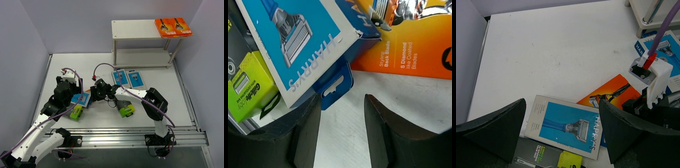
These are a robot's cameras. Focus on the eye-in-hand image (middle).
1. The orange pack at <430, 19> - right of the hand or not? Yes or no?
yes
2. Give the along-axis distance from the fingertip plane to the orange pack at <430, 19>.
0.044 m
